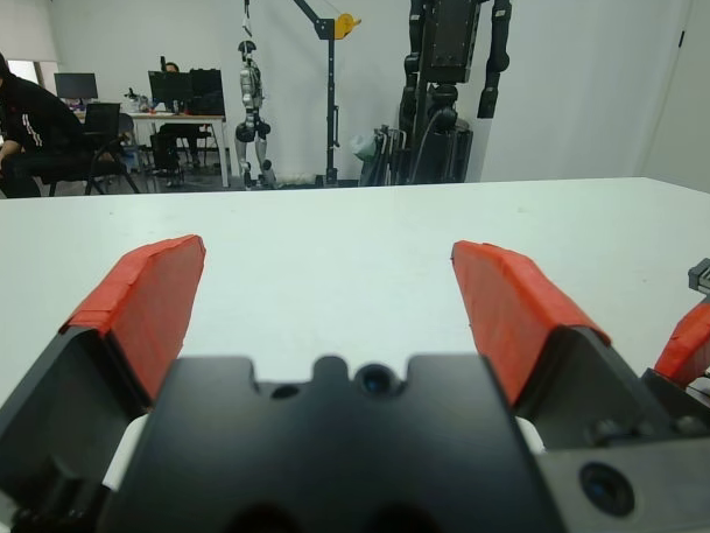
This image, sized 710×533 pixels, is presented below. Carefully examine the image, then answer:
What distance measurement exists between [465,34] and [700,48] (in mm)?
2079

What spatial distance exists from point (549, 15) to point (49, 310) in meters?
2.919

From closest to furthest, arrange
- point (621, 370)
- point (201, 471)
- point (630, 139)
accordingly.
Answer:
point (201, 471), point (621, 370), point (630, 139)

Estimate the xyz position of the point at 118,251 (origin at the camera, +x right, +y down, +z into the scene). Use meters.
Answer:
(-0.258, -0.017, 0.365)

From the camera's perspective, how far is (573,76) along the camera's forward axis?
2433 millimetres

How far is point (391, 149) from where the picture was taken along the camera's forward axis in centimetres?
200.4

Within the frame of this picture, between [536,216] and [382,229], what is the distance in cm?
26.7

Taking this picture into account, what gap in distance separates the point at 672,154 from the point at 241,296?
3.356m

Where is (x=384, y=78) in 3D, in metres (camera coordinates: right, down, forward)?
(0.179, -1.176, 2.262)

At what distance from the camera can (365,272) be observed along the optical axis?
0.354m

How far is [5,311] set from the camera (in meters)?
0.248

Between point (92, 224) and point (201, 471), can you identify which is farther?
point (92, 224)

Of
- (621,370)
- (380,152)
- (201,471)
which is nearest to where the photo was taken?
(201,471)

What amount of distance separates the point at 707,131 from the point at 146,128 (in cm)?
403.1

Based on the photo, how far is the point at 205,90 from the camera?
2842 mm

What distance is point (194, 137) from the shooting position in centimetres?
294.3

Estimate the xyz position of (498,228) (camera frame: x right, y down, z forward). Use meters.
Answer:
(0.202, -0.054, 0.515)

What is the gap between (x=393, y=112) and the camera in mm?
2352

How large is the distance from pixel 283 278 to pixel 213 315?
0.272 feet

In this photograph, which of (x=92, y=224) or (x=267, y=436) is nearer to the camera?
(x=267, y=436)

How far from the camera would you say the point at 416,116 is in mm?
1640

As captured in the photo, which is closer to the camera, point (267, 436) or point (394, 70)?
point (267, 436)

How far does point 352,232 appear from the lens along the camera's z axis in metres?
0.467
